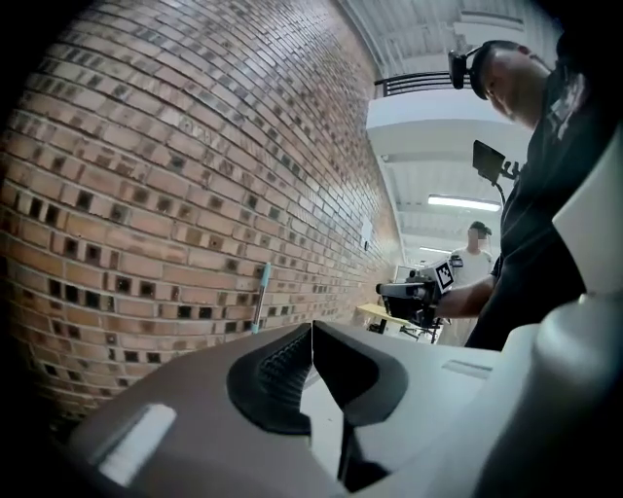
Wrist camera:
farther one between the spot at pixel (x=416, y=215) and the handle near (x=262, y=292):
spot at pixel (x=416, y=215)
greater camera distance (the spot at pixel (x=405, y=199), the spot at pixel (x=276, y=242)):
spot at pixel (x=405, y=199)
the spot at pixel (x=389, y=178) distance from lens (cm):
231.2
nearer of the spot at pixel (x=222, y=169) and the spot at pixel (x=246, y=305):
spot at pixel (x=222, y=169)
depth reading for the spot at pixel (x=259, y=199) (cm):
52.0
